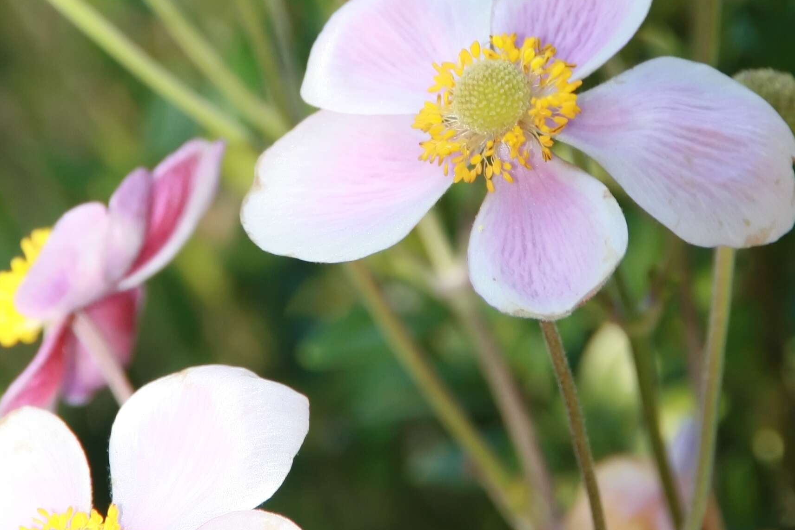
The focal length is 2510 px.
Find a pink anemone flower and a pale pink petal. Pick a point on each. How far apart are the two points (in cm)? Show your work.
Pink anemone flower: at (506, 122), depth ≈ 26.3 cm
Pale pink petal: at (692, 152), depth ≈ 25.3 cm
Difference across the image ≈ 1.8 cm
Depth difference = 26.3 − 25.3 = 1.0 cm
Distance = √(difference across the image² + depth difference²) = √(1.8² + 1.0²) = 2.1 cm
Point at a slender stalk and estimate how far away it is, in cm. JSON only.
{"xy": [697, 487], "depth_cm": 26.1}
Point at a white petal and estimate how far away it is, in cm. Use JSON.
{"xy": [341, 188], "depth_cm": 26.7}
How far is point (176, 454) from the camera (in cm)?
26.1
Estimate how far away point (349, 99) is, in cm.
26.9
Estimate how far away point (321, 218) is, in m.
0.264
